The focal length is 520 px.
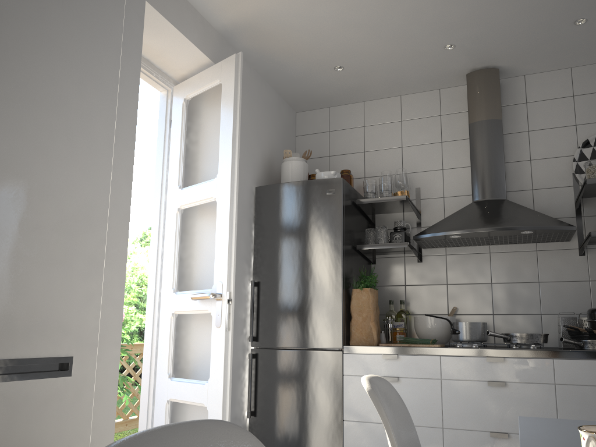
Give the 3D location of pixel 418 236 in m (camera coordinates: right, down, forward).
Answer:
(0.72, -0.05, 3.06)

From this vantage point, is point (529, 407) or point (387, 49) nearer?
point (529, 407)

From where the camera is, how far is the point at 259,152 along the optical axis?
3.33m

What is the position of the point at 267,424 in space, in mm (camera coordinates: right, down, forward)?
(-173, 1019, 2914)

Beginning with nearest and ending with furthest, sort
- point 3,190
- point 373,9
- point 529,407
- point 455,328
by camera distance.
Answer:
1. point 3,190
2. point 529,407
3. point 373,9
4. point 455,328

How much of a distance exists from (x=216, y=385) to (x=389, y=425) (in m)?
1.57

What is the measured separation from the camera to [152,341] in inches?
110

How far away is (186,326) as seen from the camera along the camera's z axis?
2.80 metres

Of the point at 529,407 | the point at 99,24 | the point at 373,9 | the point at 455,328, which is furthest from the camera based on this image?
the point at 455,328

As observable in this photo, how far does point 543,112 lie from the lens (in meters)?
3.27

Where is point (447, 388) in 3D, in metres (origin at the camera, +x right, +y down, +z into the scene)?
(0.76, 0.73, 2.60)

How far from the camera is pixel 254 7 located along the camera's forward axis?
2.69 meters

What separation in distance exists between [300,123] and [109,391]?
298 centimetres

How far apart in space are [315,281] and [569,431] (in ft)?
5.87

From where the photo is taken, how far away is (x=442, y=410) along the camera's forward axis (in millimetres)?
2599

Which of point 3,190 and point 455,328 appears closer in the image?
point 3,190

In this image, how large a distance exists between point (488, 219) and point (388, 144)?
1.02m

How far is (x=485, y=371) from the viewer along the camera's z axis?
100 inches

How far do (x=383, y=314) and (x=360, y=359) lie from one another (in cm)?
71

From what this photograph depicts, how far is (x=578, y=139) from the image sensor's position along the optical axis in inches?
125

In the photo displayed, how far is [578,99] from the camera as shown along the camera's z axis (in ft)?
10.5

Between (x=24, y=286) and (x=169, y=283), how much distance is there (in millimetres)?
1694
